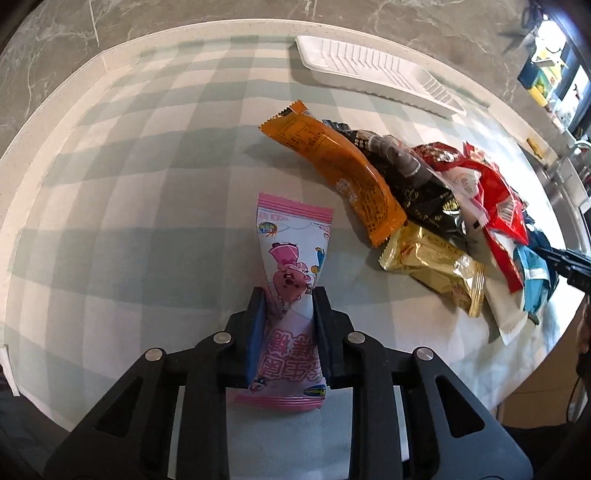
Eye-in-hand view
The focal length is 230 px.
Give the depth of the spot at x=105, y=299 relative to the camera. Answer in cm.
About 10.3 centimeters.
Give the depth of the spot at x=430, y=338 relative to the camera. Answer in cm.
About 11.3 centimeters.
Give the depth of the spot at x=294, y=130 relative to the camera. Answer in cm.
About 15.0 centimeters.
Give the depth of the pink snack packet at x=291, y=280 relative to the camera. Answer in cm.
About 10.5 centimeters.
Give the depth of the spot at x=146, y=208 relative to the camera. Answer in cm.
About 13.4 centimeters.
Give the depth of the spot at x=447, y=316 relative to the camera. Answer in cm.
About 12.1 centimeters.
